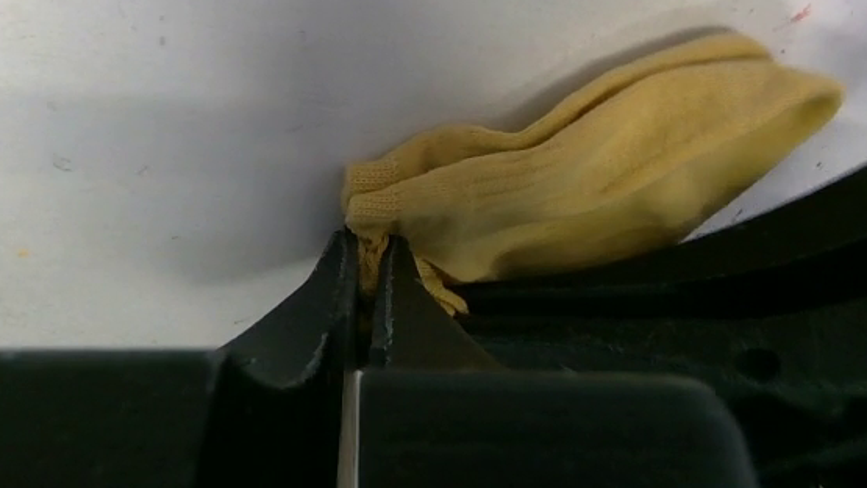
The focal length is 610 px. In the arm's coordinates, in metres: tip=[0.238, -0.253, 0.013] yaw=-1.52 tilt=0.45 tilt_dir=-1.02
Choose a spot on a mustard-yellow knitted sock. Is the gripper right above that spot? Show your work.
Mustard-yellow knitted sock: at (650, 147)
Where the gripper would land: (366, 228)
Gap right in the picture: about 0.063 m
Gap up in the picture: about 0.023 m
Picture right, in the arm's axes = (cos(yaw), sin(yaw)) = (cos(-1.52), sin(-1.52)) = (0.051, -0.999)
Picture up, in the arm's axes = (-sin(yaw), cos(yaw)) = (0.999, 0.051)
Move = gap right * picture right + gap up * picture up = 0.063 * (0.051, -0.999) + 0.023 * (0.999, 0.051) = (0.026, -0.062) m
Goal = tip + move = (0.238, -0.253) + (0.026, -0.062) = (0.264, -0.315) m
Length of the move = sqrt(0.026^2 + (-0.062)^2) = 0.067 m
Lined up (within 0.02 m)? 0.067 >= 0.02, so no
